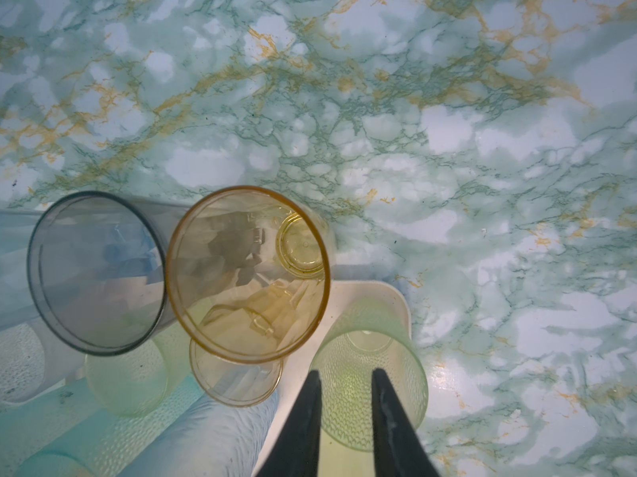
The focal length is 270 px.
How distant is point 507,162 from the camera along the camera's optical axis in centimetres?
22.7

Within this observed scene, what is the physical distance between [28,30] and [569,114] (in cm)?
54.7

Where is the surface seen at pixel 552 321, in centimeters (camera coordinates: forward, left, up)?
(23.1, -21.9, -7.3)

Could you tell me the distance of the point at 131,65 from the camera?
0.294 m

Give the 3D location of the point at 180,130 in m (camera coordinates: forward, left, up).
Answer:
(0.289, 0.140, 0.106)

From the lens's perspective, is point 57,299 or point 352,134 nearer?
point 57,299

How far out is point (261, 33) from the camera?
0.861 ft

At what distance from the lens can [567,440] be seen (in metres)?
0.238

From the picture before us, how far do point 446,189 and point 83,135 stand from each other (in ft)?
1.257

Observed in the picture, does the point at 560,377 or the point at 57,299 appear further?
the point at 560,377

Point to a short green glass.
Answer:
(364,338)

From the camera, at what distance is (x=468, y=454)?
0.259m

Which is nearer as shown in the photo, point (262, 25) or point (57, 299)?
point (57, 299)

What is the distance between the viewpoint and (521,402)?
9.59 inches

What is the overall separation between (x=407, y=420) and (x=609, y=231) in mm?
283

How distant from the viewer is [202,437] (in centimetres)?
19.9

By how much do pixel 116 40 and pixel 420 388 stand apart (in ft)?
1.345

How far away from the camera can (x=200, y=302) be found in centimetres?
15.5
